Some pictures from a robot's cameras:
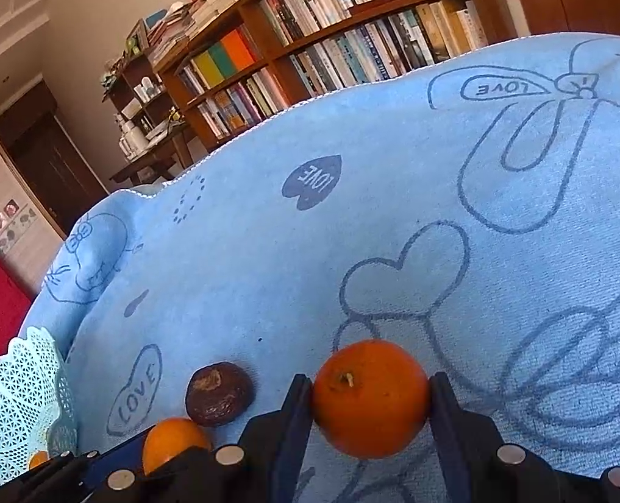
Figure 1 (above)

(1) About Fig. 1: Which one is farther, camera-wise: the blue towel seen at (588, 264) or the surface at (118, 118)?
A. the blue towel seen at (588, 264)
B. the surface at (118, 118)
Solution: B. the surface at (118, 118)
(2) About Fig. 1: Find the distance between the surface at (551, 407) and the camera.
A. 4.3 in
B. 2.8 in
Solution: A. 4.3 in
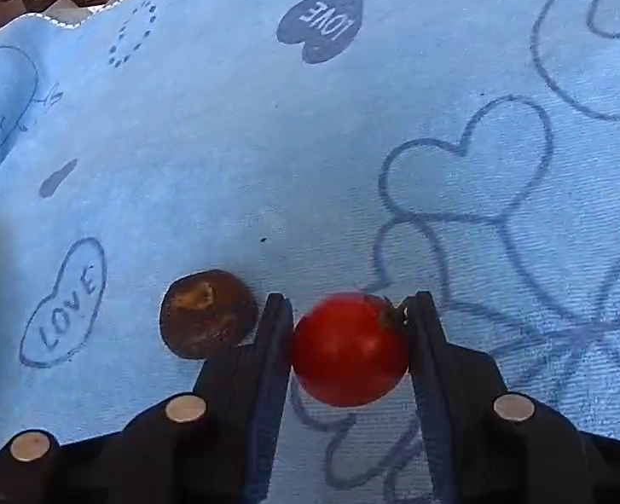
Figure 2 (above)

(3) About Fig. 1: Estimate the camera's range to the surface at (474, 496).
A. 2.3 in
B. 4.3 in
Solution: A. 2.3 in
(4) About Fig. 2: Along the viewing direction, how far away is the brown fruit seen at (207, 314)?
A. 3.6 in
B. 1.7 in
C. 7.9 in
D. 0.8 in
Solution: C. 7.9 in
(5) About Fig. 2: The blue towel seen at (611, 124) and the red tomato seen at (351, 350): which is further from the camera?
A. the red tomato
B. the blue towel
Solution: B. the blue towel
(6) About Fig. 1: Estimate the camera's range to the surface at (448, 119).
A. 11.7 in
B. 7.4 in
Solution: A. 11.7 in
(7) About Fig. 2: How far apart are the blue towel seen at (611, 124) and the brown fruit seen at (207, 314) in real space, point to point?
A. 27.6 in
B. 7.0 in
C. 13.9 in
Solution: B. 7.0 in
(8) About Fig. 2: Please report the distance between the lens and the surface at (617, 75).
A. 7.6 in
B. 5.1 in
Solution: A. 7.6 in
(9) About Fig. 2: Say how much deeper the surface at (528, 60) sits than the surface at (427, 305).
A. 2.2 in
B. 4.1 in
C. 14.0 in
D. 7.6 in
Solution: B. 4.1 in
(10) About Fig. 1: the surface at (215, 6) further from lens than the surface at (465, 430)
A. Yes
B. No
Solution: A. Yes
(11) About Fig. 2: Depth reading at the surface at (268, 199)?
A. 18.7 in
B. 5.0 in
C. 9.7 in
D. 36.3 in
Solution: C. 9.7 in
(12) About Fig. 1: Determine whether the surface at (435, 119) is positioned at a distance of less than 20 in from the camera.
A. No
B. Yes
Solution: B. Yes
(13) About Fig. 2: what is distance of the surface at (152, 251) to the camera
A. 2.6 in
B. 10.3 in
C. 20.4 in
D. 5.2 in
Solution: B. 10.3 in
